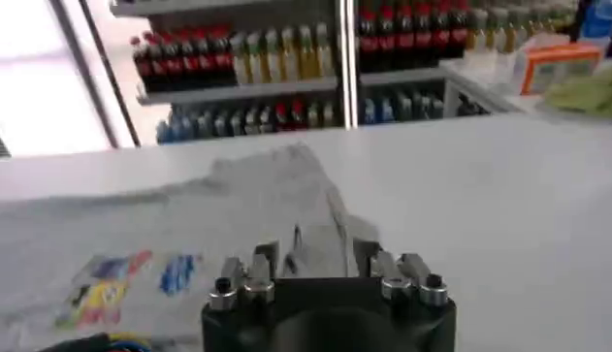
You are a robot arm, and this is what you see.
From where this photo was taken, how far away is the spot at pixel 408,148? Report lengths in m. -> 0.57 m
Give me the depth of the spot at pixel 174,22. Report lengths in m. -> 1.58 m
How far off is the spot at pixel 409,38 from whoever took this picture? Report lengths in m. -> 1.28 m
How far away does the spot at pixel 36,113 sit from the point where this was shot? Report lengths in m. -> 2.18 m
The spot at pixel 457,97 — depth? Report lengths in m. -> 1.17 m
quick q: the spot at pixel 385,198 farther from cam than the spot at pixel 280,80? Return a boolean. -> false
